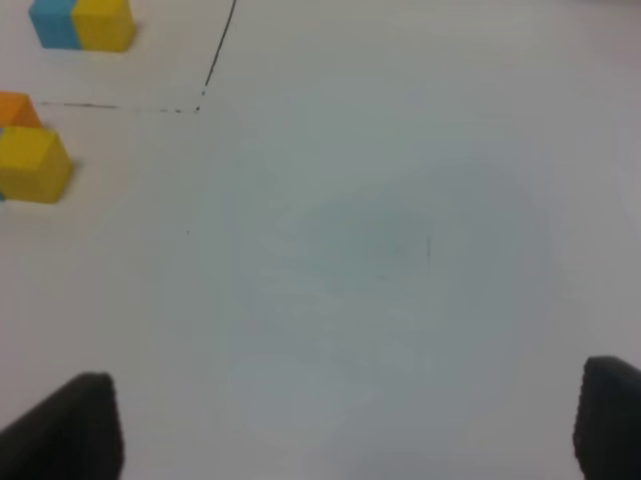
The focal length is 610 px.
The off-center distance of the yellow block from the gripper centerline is 20.6 centimetres to the left.
